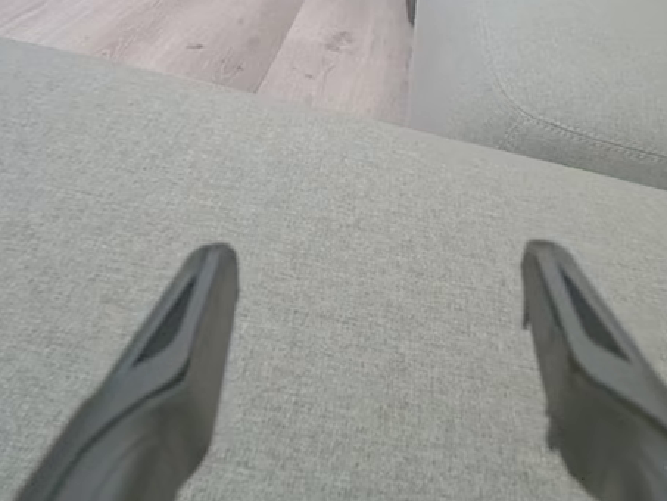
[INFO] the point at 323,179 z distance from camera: 34.7 cm
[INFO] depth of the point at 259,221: 30.7 cm
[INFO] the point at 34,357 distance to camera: 22.9 cm
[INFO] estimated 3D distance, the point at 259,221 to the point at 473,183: 13.0 cm
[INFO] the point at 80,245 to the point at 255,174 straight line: 9.4 cm
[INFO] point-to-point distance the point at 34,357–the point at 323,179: 16.2 cm
